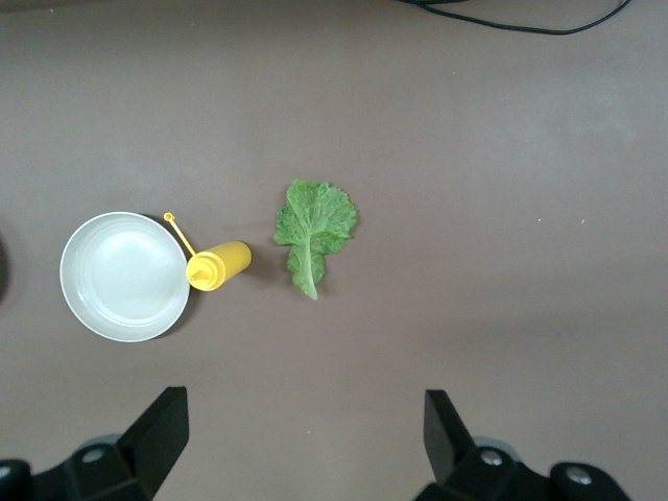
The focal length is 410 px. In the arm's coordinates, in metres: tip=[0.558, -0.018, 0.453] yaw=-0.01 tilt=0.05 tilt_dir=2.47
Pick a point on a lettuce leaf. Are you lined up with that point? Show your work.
Lettuce leaf: pixel (316, 219)
Where the gripper would land: (337, 265)
Offset right in the picture ~ -0.030 m
Offset up in the picture ~ 0.071 m
Picture right, in the arm's axes = (cos(yaw), sin(yaw)) = (cos(-0.01), sin(-0.01)) = (1.000, -0.010)
Picture up, in the arm's axes = (-sin(yaw), cos(yaw)) = (0.010, 1.000)
Move = offset right * picture right + offset up * picture up = -0.030 * (1.000, -0.010) + 0.071 * (0.010, 1.000) = (-0.029, 0.071) m
Goal = tip + move = (0.558, -0.018) + (-0.029, 0.071) = (0.529, 0.053) m
Length of the move = sqrt((-0.029)**2 + 0.071**2) = 0.077 m
Lined up (within 0.02 m)? 0.077 >= 0.02, so no
